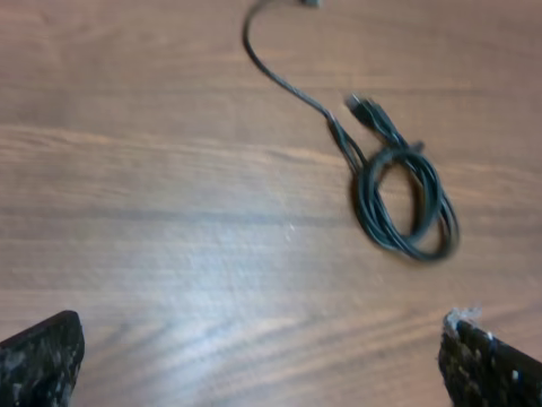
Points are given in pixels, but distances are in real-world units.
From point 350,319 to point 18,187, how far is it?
29.6 cm

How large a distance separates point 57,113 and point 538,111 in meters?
0.606

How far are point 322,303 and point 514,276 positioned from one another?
235 mm

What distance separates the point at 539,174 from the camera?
0.474 metres

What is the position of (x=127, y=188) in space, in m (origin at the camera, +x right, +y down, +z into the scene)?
(-0.122, -0.013, 0.308)

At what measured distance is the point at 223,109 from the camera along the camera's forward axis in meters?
0.364

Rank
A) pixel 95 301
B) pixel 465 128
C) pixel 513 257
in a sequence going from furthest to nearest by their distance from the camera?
pixel 465 128 > pixel 513 257 > pixel 95 301

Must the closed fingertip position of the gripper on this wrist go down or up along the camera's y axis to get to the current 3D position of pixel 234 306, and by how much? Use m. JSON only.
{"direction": "down", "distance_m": 0.051}

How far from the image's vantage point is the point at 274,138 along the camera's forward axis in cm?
37.1

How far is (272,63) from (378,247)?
22.7 centimetres

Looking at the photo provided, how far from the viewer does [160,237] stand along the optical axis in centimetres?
30.2

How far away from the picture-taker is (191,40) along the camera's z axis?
0.383 meters

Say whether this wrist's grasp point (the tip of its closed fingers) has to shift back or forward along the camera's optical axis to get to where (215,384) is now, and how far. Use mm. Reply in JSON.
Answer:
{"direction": "forward", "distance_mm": 181}

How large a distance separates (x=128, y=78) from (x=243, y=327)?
25.1 centimetres

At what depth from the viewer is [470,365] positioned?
0.082 m

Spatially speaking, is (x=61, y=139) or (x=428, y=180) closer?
(x=61, y=139)

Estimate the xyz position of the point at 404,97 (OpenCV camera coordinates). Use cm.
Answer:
(16.3, -12.9, 45.0)

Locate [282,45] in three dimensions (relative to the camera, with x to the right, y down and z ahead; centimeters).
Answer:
(1.3, -18.0, 41.9)

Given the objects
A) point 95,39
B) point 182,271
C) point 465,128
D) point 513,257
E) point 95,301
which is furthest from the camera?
point 465,128

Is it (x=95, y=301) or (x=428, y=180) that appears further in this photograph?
(x=428, y=180)

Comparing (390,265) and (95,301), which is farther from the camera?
(390,265)

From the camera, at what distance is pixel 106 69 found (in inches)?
13.44

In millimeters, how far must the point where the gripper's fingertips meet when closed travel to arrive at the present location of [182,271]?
215

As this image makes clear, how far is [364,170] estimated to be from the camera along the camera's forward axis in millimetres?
374

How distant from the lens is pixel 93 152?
1.016 ft

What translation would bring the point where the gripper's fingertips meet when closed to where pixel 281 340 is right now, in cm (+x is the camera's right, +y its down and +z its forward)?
(1.1, 7.9, 20.7)

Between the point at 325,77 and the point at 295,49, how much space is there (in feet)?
0.159
